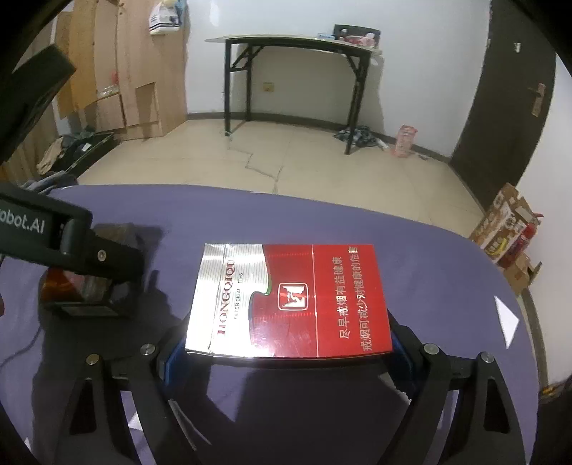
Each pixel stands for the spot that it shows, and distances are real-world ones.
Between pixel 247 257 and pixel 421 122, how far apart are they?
2.036 metres

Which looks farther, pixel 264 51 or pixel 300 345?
pixel 264 51

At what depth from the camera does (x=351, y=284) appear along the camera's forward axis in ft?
0.319

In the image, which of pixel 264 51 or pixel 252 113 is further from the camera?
pixel 252 113

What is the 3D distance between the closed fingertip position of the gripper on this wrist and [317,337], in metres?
0.047

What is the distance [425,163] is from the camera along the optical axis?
1.459 meters

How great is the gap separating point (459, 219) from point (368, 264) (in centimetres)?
128.2

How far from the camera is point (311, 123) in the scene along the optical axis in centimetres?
164.8

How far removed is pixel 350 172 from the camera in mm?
1168

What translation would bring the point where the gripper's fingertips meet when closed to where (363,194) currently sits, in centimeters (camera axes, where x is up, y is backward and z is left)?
(25.8, -89.8, -35.3)

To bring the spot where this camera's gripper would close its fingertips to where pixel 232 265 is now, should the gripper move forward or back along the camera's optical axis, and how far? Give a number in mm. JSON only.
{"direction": "back", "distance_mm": 27}

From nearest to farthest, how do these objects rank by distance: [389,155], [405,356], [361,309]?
[405,356] → [361,309] → [389,155]

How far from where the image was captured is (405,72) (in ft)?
3.900

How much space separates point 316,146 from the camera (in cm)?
137.2

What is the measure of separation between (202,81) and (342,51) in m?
1.167

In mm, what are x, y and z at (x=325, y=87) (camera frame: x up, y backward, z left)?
(1185, -1428, -274)

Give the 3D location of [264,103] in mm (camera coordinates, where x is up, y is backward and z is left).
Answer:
(1114, -1574, 207)

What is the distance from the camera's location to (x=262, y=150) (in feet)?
4.121

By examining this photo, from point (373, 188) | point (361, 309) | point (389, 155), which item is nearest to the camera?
point (361, 309)

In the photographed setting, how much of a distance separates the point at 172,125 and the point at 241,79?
67.5cm

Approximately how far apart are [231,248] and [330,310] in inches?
2.20

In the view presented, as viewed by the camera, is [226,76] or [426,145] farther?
[426,145]

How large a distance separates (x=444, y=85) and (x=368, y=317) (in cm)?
208.9

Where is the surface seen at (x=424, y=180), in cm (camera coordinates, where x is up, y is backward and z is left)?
(39.5, -124.9, -89.0)

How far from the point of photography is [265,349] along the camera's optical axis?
0.079 meters

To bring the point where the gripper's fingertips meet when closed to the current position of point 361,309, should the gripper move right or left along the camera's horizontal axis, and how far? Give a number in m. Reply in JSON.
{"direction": "right", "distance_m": 0.029}

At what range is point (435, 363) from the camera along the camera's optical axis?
0.195ft
